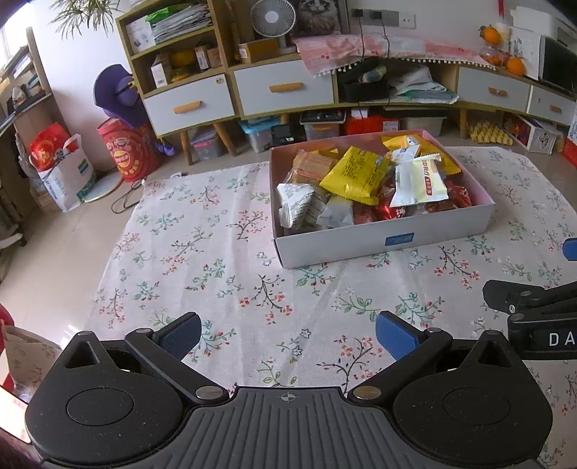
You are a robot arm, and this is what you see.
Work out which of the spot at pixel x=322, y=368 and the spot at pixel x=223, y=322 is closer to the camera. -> the spot at pixel x=322, y=368
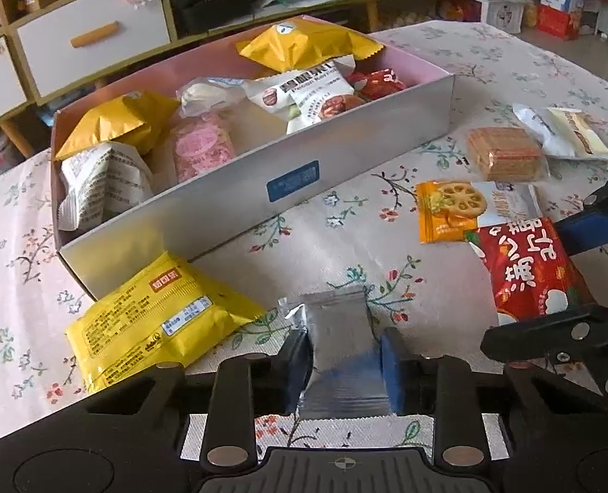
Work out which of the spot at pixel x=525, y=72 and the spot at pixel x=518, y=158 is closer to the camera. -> the spot at pixel x=518, y=158
